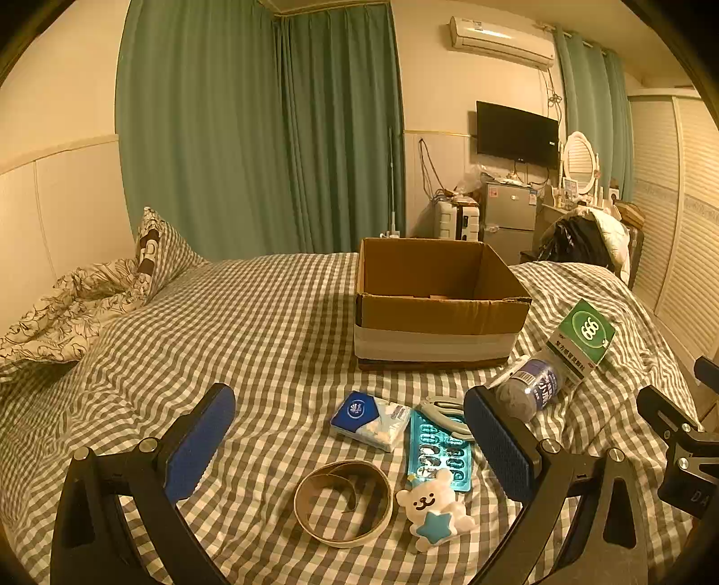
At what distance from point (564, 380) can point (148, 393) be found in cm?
56.6

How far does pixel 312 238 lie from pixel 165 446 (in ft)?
7.898

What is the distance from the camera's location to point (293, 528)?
0.628 ft

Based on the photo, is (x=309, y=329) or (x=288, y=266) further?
(x=288, y=266)

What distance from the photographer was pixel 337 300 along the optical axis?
0.502m

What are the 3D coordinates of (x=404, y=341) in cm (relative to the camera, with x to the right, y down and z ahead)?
(6.3, 3.9, 31.9)

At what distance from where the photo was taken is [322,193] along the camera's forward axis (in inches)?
84.71

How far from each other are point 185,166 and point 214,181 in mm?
220

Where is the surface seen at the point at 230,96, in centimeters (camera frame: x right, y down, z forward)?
(-67.3, -119.1, 111.2)

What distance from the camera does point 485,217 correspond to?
1620 mm

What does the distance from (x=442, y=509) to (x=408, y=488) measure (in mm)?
52

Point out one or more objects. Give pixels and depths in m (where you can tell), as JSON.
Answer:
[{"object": "open cardboard box", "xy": [432, 311], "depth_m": 0.292}, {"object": "blue label", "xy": [533, 389], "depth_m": 0.257}, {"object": "teal blister pack", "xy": [438, 452], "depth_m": 0.246}, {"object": "green box", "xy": [584, 335], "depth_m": 0.255}, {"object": "bear keychain", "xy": [436, 509], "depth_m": 0.171}, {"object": "pillow", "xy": [90, 288]}]

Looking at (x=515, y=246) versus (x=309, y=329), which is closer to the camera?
(x=309, y=329)

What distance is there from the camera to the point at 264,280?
0.613m

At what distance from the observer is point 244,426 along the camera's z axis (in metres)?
0.303

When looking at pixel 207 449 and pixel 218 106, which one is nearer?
pixel 207 449

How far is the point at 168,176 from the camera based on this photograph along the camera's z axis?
0.865 meters

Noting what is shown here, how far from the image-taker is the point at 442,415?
0.914 ft
